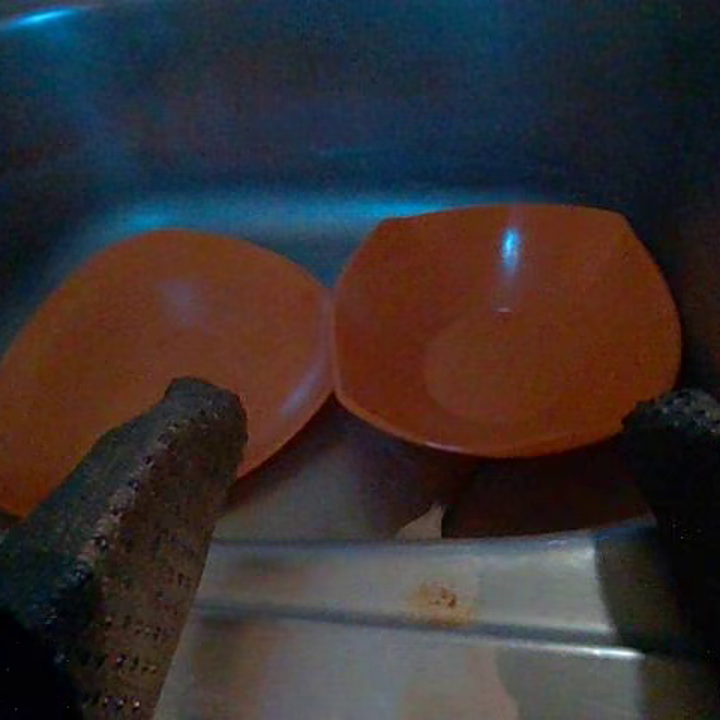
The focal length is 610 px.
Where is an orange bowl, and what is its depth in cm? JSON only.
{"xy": [501, 330], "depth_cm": 36.0}
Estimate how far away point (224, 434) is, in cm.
9.0
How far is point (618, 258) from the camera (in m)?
0.337
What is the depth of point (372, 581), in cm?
9.3
